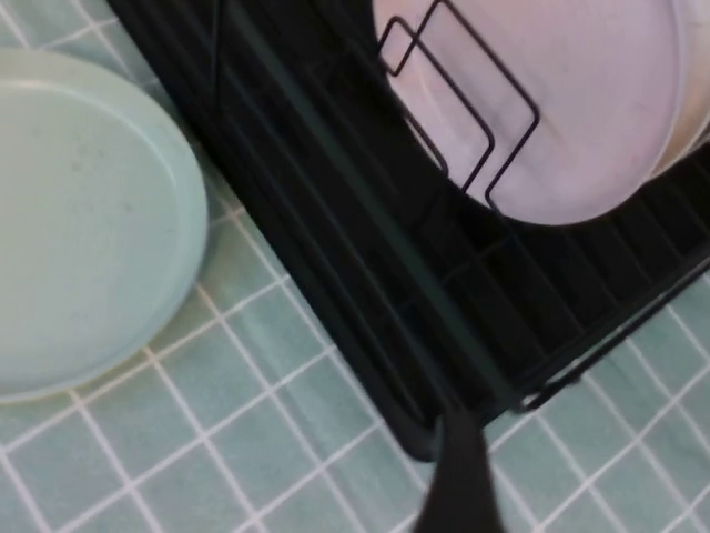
distance camera to the plate near (78, 221) (inches): 15
sensor-to-point (569, 274) distance (inches): 17
depth reading for point (213, 182) (inches): 16
point (84, 161) z-depth (inches): 15
depth at point (304, 32) (inches): 17
